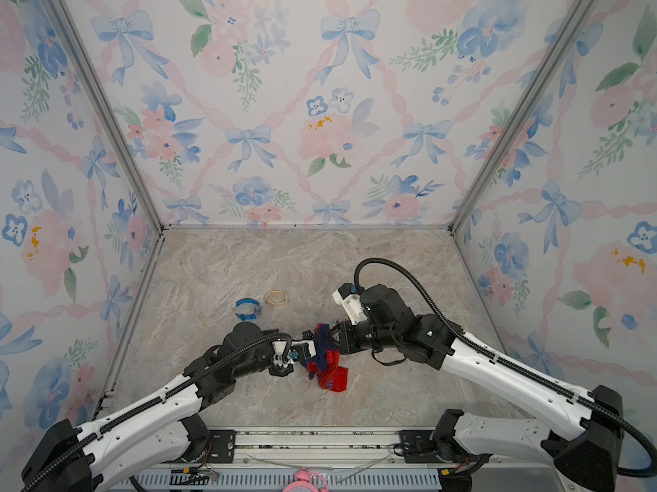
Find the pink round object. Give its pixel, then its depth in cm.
(310, 476), 72.3 cm
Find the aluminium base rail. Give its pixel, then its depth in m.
(263, 449), 0.767 m
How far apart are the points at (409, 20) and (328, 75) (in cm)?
22.4
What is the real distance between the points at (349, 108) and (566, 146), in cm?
56.8
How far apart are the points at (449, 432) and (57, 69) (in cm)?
120.6
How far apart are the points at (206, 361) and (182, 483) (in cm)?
37.9
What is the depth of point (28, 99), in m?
0.641
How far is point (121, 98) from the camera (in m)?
0.886
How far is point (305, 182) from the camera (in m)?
1.120
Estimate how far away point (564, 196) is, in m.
0.778
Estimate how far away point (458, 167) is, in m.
1.069
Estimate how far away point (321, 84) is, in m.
0.872
